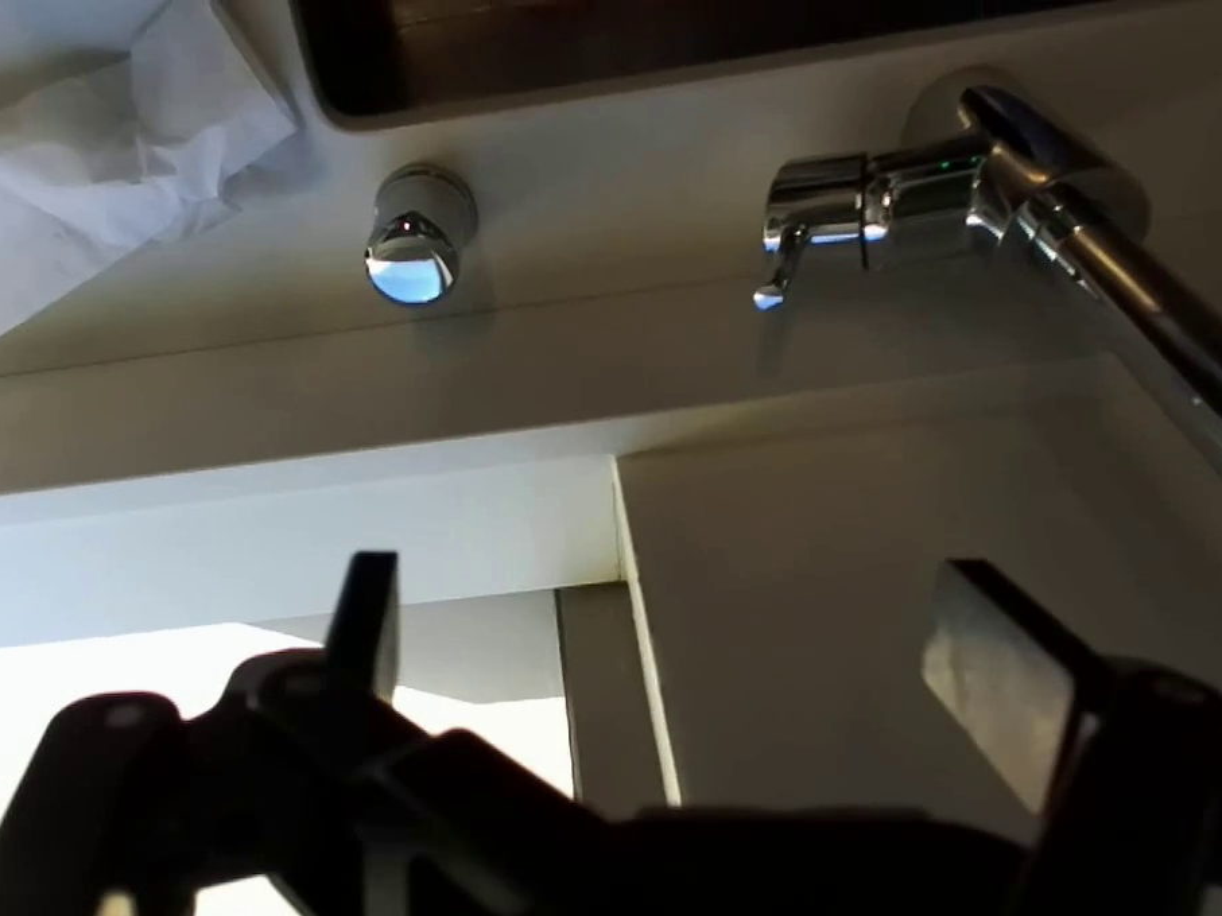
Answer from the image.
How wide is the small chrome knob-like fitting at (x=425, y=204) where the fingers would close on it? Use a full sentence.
The span of the small chrome knob-like fitting at (x=425, y=204) from edge to edge is 4.0 cm.
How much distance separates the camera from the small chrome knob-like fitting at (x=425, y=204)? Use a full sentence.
The small chrome knob-like fitting at (x=425, y=204) sits 42.6 cm from the camera.
